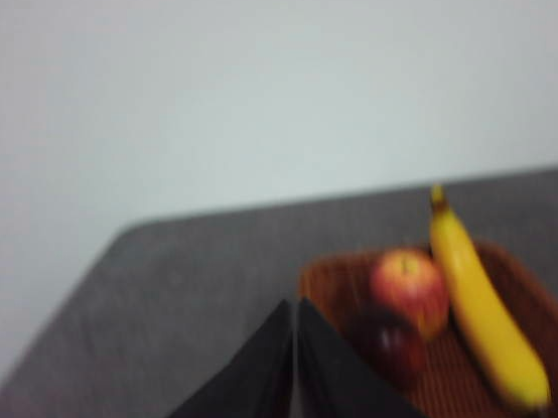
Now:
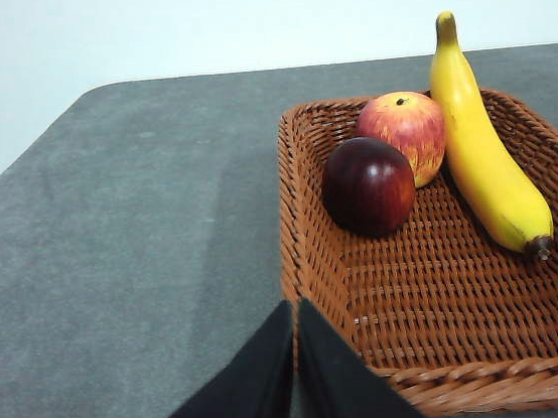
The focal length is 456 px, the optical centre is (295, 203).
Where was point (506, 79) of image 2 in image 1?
[502, 213]
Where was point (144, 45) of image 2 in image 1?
[173, 190]
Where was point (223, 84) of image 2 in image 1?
[243, 221]
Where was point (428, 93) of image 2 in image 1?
[429, 249]
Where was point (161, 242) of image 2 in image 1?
hidden
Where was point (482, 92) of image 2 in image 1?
[478, 248]
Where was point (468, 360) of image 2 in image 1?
out of view
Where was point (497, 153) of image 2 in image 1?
[495, 315]
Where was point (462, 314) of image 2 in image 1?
out of view
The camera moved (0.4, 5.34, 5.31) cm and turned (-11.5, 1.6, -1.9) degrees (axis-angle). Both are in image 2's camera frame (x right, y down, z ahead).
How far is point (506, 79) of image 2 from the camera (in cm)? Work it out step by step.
In image 1: (502, 213)
Lens distortion: small
Without the rotation = (502, 213) rotated by (11.5, -1.6, 1.9) degrees = (491, 128)
Parallax in y = 128 - 79 = 49 px
Pixels from centre = 128 - 203 = -75 px
Depth = (focal length * move down - pixels from centre * move ahead) / parallax = (456 * 5.34 - (-75) * 5.31) / 49 = (2435.04 - (-398.25)) / 49 = 2833.29 / 49 = 57.8 cm
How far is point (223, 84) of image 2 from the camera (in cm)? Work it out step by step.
In image 1: (243, 221)
Lens distortion: small
Without the rotation = (243, 221) rotated by (11.5, -1.6, 1.9) degrees = (230, 127)
Parallax in y = 127 - 84 = 43 px
Pixels from centre = 127 - 203 = -76 px
Depth = (focal length * move down - pixels from centre * move ahead) / parallax = (456 * 5.34 - (-76) * 5.31) / 43 = (2435.04 - (-403.56)) / 43 = 2838.6 / 43 = 66.0 cm
